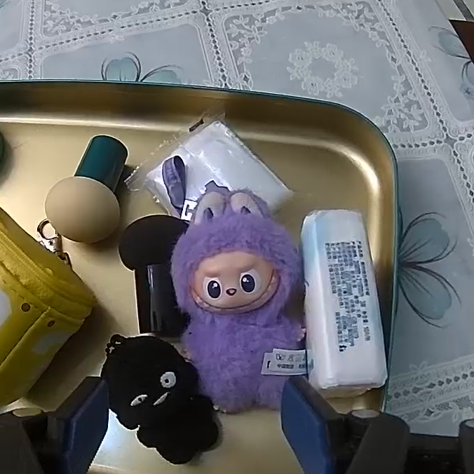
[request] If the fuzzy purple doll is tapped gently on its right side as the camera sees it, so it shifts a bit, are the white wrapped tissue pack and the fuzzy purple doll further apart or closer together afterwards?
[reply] further apart
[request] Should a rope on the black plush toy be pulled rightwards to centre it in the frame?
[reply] yes
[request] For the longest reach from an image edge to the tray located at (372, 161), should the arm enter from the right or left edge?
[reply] left
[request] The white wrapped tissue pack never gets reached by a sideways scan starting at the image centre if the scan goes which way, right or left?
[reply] left
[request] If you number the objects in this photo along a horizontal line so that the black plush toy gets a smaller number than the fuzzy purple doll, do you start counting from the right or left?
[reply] left
